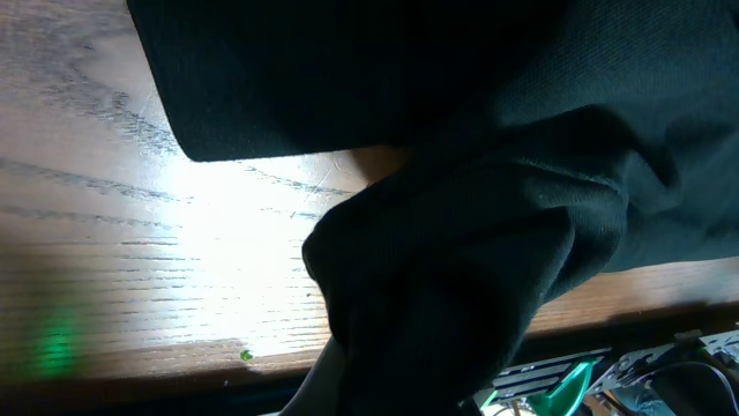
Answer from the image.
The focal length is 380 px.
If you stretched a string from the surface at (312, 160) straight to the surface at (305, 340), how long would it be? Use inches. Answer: Around 4.4 inches.
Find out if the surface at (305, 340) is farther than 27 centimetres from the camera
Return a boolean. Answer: False
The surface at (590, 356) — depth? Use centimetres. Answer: The depth is 31.7 centimetres.
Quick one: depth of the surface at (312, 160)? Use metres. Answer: Depth: 0.140 metres.
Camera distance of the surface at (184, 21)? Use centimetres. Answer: About 9.7 centimetres from the camera.
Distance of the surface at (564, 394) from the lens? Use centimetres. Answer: That's 33.0 centimetres.
